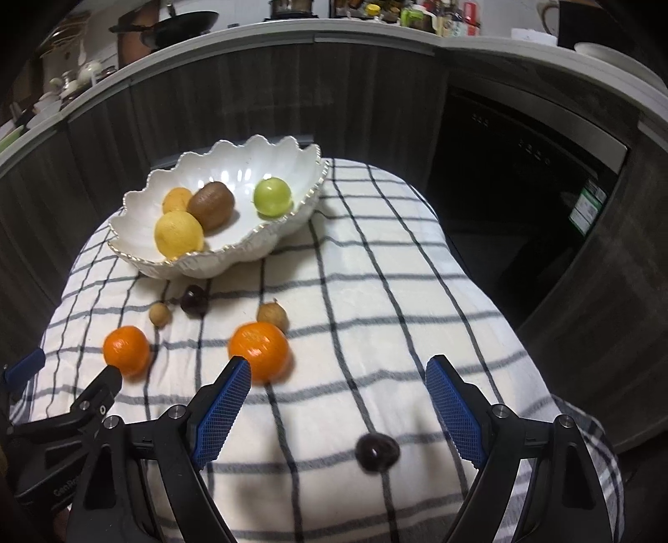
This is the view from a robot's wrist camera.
Q: farther from camera: the point at <277, 179> or the point at <422, 345>? Tell me briefly.
A: Farther: the point at <277, 179>
Q: Estimate depth: the point at <499, 382>. Tell me briefly.
A: 179mm, roughly.
Q: The point at <353, 457> — depth? Tell me briefly.
A: Estimated at 147mm.
Q: Estimate how far from the lens the point at <164, 138> is. Answer in a sentence.
A: The point at <164, 138> sits about 598mm away.
